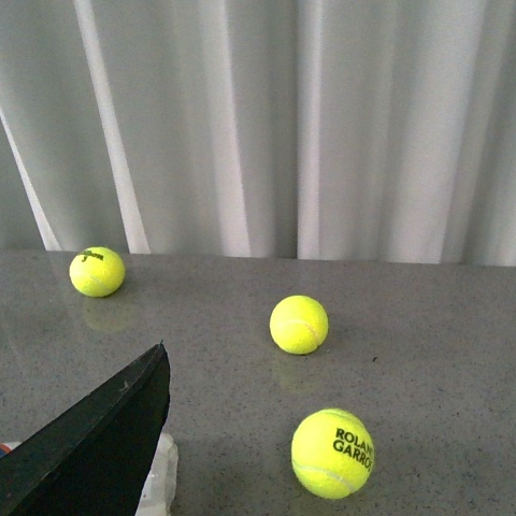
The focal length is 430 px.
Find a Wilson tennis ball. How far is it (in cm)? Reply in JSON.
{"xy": [96, 271], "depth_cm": 57.6}
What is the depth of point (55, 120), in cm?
62.3
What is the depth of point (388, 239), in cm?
71.2
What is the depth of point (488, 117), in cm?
61.3
